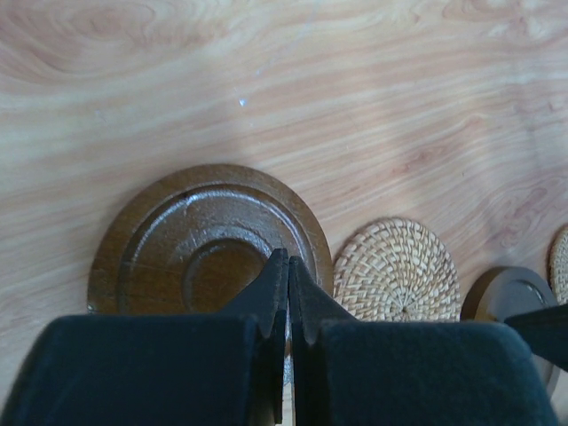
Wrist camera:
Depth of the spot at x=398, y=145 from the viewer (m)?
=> In camera coordinates, the spot at x=398, y=145 has a depth of 0.218 m.
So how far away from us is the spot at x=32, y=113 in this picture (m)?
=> The estimated depth of the spot at x=32, y=113 from the camera is 0.131 m.
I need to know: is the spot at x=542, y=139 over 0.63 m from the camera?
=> nope
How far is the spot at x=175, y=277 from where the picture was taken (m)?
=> The spot at x=175, y=277 sits 0.146 m from the camera.
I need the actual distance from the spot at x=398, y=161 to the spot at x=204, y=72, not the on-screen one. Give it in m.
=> The spot at x=204, y=72 lies at a distance from the spot at x=398, y=161 of about 0.125 m.
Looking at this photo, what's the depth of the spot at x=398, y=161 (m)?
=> The camera is separated from the spot at x=398, y=161 by 0.216 m.
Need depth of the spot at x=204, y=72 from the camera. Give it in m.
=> The distance from the camera to the spot at x=204, y=72 is 0.163 m.
